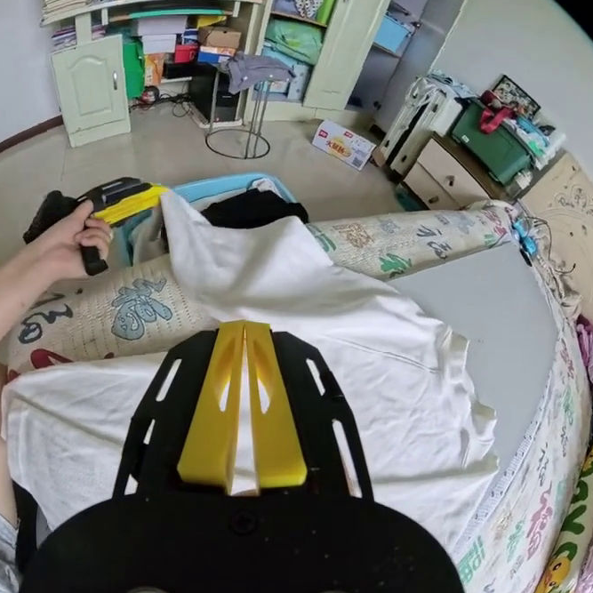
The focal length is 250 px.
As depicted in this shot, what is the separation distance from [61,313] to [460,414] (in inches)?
29.85

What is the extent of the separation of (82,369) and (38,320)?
15.6cm

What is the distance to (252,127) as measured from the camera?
73.42 inches

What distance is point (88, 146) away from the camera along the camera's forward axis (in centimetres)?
135.5

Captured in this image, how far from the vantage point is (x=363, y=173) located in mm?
2037

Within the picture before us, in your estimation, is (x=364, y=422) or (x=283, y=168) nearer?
(x=364, y=422)

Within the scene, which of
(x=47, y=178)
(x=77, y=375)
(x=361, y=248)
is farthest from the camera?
(x=47, y=178)

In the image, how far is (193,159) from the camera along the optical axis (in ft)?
4.98

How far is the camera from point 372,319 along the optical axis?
1.504 ft

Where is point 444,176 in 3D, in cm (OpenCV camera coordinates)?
(111.2, -88.5, 163.0)

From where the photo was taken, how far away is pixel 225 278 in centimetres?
41.1

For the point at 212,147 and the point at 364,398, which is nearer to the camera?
the point at 364,398

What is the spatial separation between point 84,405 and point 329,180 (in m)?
1.94

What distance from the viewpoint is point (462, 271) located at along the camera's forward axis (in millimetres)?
716

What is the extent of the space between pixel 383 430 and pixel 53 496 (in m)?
0.50

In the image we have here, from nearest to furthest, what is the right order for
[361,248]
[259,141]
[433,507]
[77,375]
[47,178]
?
1. [77,375]
2. [433,507]
3. [361,248]
4. [47,178]
5. [259,141]

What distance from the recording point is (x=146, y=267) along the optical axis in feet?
1.25

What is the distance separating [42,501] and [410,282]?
0.80 metres

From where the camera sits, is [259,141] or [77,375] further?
[259,141]

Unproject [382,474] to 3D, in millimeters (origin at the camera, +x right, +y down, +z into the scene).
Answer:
(148, 264, 324)

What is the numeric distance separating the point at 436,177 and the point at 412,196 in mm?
268

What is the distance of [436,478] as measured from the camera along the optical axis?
34.8 centimetres

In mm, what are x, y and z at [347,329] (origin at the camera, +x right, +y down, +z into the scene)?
(88, 54, 430)
